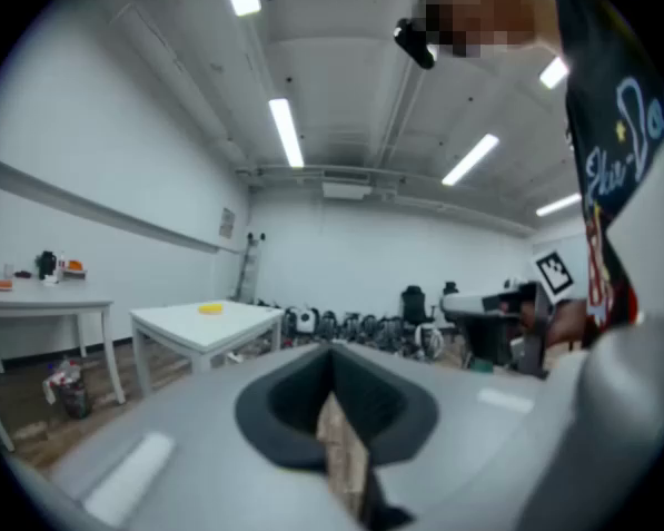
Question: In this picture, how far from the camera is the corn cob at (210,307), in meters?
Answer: 0.866

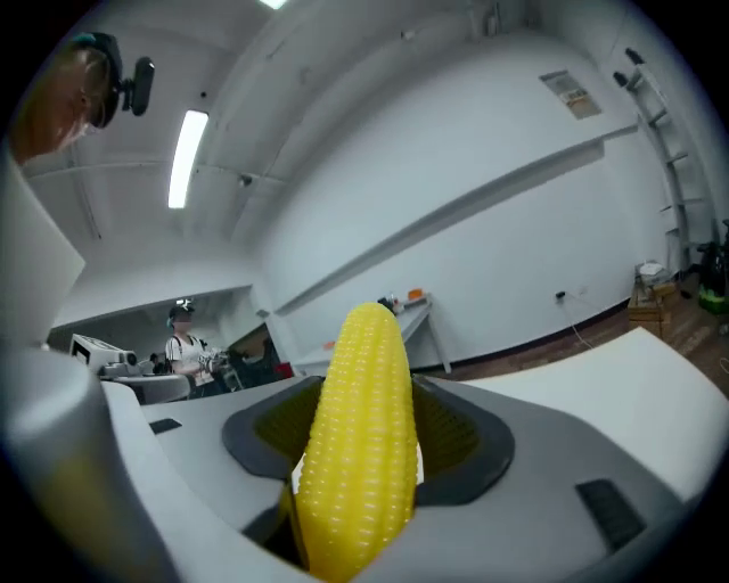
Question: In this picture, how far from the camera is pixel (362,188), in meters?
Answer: 1.587

